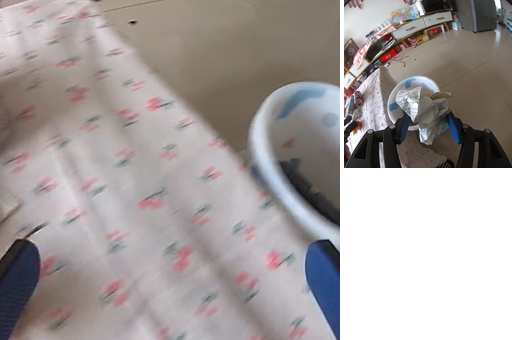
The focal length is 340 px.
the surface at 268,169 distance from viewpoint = 25 cm.
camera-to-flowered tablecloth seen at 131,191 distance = 22 cm.
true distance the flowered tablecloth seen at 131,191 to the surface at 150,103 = 8 cm.
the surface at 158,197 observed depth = 22 cm.
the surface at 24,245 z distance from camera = 10 cm.
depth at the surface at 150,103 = 27 cm.
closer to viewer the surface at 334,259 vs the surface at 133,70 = The surface at 334,259.
